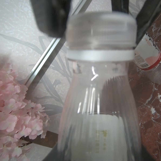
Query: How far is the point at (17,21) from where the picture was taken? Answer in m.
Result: 0.52m.
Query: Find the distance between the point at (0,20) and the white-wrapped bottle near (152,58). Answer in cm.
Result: 65cm.
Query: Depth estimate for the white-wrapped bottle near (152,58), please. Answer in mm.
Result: 215mm.
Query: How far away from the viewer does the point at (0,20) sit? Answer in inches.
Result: 20in.
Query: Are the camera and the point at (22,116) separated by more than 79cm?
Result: Nope.
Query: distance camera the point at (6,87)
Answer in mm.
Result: 365mm.
